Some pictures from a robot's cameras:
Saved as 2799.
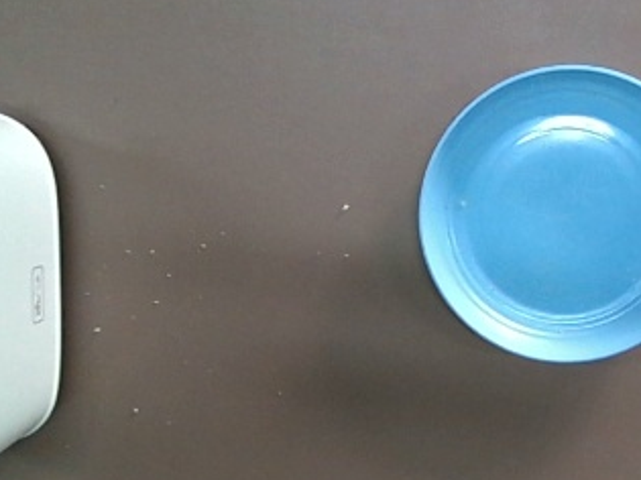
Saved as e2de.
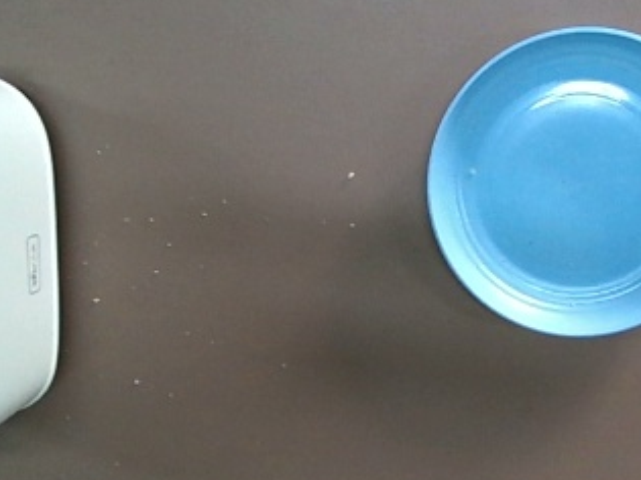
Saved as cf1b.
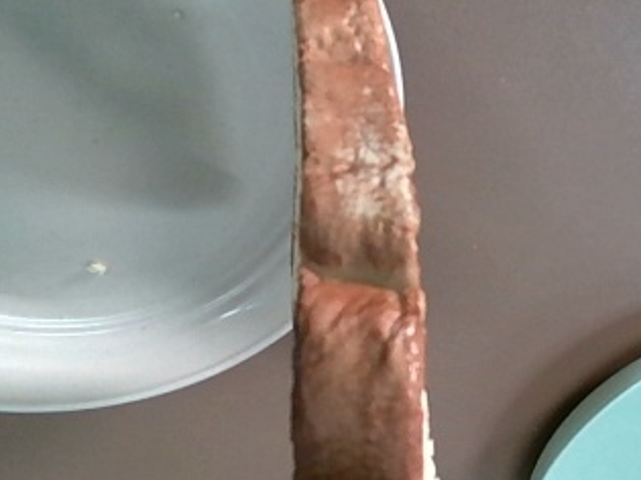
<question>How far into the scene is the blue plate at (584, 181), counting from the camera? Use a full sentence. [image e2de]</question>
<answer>From the lens, the blue plate at (584, 181) is about 0.500 metres away.</answer>
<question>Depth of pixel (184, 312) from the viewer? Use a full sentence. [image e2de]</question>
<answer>The camera sees pixel (184, 312) at a depth of 0.572 metres.</answer>
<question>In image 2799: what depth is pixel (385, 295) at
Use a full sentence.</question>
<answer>The camera's distance to pixel (385, 295) comes out to 0.557 metres.</answer>
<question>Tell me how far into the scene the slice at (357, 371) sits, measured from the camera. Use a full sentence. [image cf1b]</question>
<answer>The distance from the camera to the slice at (357, 371) is 0.093 metres.</answer>
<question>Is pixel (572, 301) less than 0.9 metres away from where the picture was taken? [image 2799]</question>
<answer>yes</answer>
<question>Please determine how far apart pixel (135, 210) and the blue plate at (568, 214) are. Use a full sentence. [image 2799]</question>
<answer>A straight line from pixel (135, 210) to the blue plate at (568, 214) would be 0.300 metres long.</answer>
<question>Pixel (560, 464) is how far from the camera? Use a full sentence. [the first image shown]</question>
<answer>The camera's distance to pixel (560, 464) comes out to 0.554 metres.</answer>
